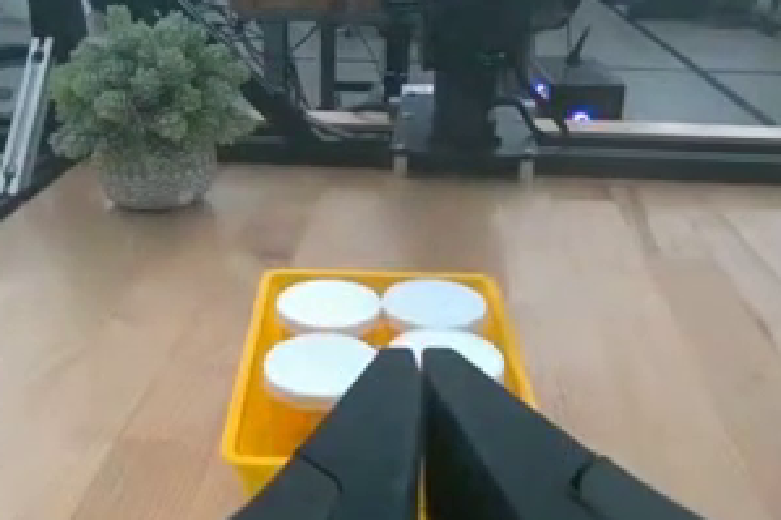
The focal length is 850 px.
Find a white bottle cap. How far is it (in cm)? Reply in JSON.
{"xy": [427, 304], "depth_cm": 36.2}
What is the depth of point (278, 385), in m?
0.302
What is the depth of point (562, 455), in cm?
7.6
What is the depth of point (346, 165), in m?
0.737
